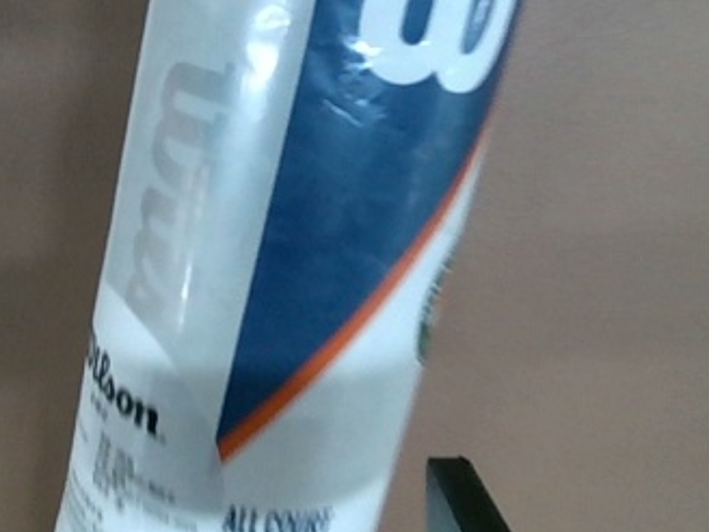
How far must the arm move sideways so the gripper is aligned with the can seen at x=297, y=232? 0.8 inches to the right.
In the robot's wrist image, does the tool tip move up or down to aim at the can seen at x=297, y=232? Up.
